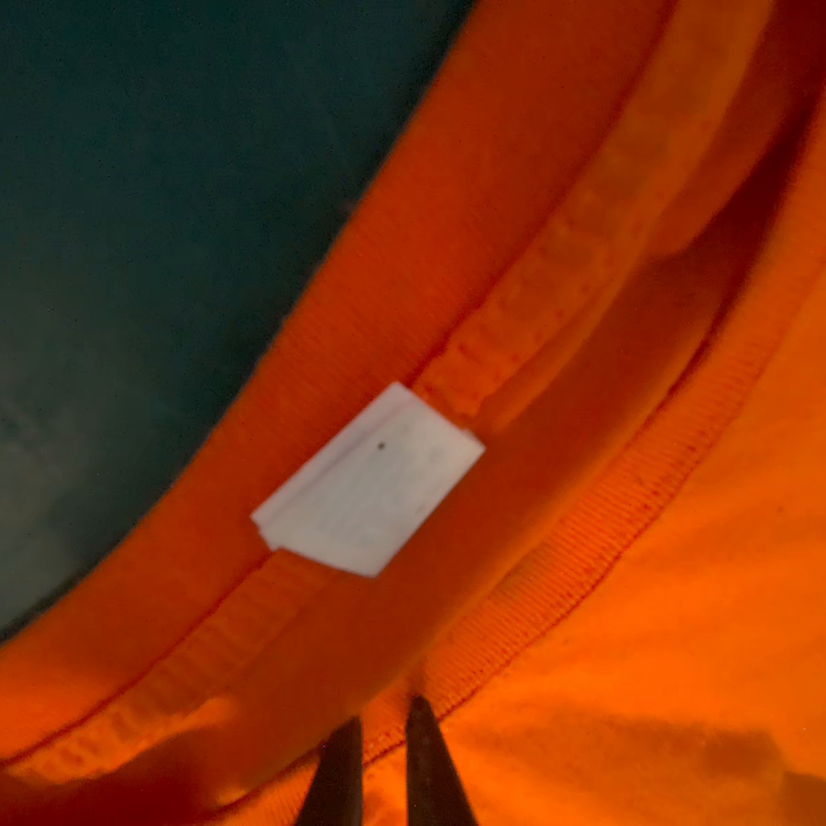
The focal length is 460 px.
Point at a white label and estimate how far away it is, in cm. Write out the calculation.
Pixel: (344, 514)
Endpoints: (303, 555), (442, 416)
Size in pixels = sqrt((442 - 303)^2 + (555 - 416)^2) = 197 px
Actual size ≈ 2.9 cm
Distance from the camera = focal length * actual size / size in pixels = 460 * 2.9 / 197 = 6.8 cm
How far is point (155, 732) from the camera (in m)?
0.075
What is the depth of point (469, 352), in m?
0.064
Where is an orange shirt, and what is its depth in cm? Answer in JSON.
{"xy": [821, 213], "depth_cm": 6.4}
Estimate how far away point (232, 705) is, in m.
0.082
